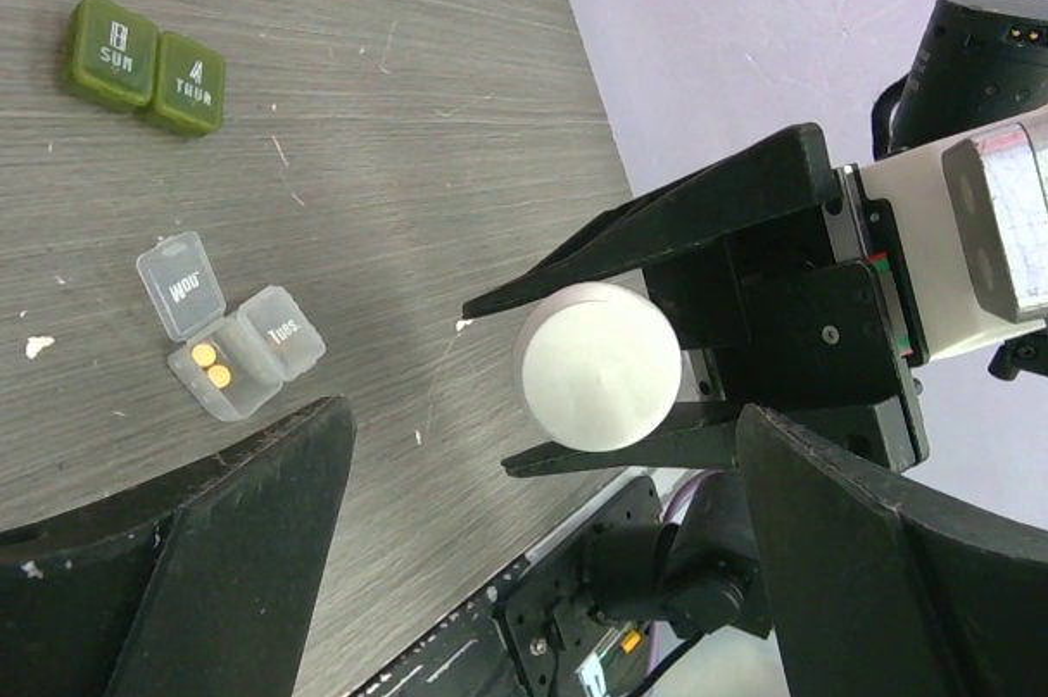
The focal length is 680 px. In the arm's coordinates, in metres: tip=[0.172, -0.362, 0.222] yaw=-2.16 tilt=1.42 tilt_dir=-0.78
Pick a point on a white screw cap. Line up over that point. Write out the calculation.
White screw cap: pixel (596, 351)
Spot straight below the gripper: (138, 518)
Gap right in the image ≈ 0.020 m
Gap up in the image ≈ 0.023 m
Image right, in the arm's axes = (cos(yaw), sin(yaw)) = (cos(-2.16), sin(-2.16)) = (-0.556, -0.831)
Image up, in the arm's axes = (-sin(yaw), cos(yaw)) = (0.831, -0.556)
Move = gap right × image right + gap up × image up = 0.020 × (-0.556, -0.831) + 0.023 × (0.831, -0.556) = (0.008, -0.029) m
New position = tip + move = (0.172, -0.362) + (0.008, -0.029) = (0.180, -0.391) m
Length of the move = √(0.008² + (-0.029)²) = 0.030 m
Lined up to begin with (within 0.02 m)? 0.030 ≥ 0.02, so no
